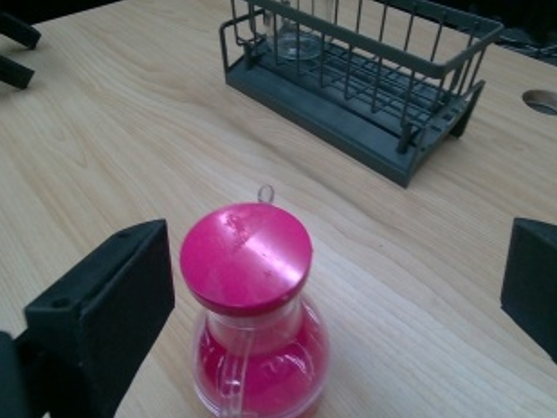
1. Give me the depth of the bottle @ <251, 325>.
Roughly 12.8 centimetres from the viewpoint.
2. Straight-line distance, pixel <532, 382> to the bottle @ <251, 325>?
My estimate is 17.7 centimetres.
3. is pixel <458, 33> further away than 27 centimetres from cam
Answer yes or no.
yes
4. Between pixel <532, 382> and pixel <536, 92>, what's closest to the camera?
Pixel <532, 382> is in front.
5. distance camera pixel <287, 200>
It's roughly 30.4 centimetres from the lens.
6. Does the gap between the lens and pixel <464, 224> exceed 15 centimetres? Answer yes or no.
yes
